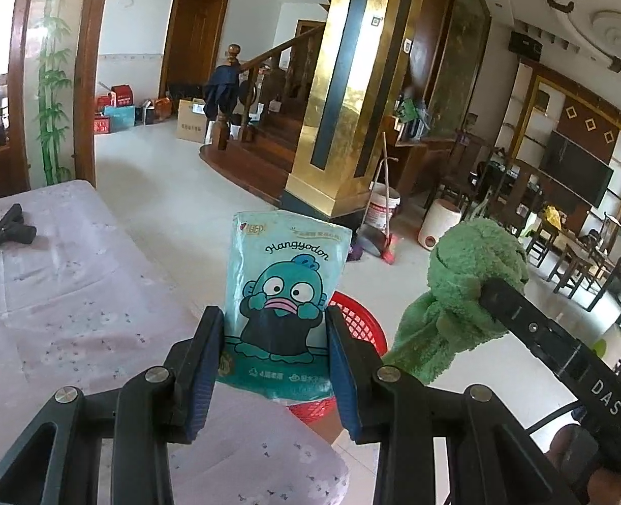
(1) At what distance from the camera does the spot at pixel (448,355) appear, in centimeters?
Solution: 16.0 centimeters
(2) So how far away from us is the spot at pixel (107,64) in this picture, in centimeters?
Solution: 305.4 centimeters
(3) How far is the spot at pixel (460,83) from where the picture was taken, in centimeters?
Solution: 343.8 centimeters
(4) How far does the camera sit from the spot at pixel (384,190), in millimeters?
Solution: 2355 millimeters
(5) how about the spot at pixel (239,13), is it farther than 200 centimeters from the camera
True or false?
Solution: true
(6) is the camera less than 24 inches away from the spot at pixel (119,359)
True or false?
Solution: true
